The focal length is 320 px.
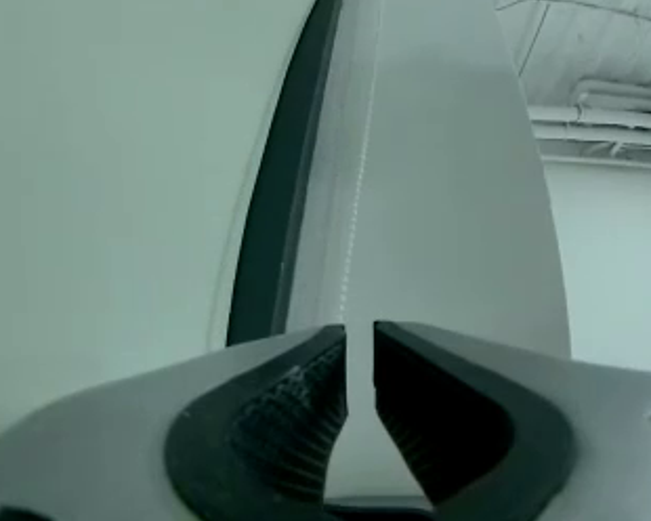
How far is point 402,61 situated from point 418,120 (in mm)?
93

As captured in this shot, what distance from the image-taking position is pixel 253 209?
0.837 ft

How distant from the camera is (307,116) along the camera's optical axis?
0.273 metres

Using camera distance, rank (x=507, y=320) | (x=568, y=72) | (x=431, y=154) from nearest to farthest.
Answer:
(x=507, y=320) < (x=431, y=154) < (x=568, y=72)

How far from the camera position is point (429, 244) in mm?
261

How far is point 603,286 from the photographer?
150.4 cm

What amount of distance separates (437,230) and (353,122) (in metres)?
0.141

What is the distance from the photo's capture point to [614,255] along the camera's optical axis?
152.1cm

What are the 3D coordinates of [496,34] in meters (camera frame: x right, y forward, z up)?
(0.222, 0.302, 0.279)

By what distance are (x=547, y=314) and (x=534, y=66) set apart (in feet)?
6.246

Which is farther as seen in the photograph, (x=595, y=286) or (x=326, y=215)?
(x=595, y=286)

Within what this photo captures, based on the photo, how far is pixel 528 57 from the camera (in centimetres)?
132.5

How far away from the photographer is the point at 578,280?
5.059 ft

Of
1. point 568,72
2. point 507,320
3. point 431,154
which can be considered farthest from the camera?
point 568,72

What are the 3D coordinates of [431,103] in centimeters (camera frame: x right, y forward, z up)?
(11.3, 29.4, 16.2)

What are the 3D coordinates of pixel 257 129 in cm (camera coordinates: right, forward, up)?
(-6.0, 25.0, 10.9)

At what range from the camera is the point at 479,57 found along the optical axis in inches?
11.72

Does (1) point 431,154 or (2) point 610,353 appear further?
(2) point 610,353

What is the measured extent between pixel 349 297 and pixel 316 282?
0.030m

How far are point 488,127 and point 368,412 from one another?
0.925 feet

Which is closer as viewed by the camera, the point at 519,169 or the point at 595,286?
the point at 519,169

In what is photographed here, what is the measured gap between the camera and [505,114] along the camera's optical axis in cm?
27.5

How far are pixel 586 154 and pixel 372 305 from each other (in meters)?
2.220
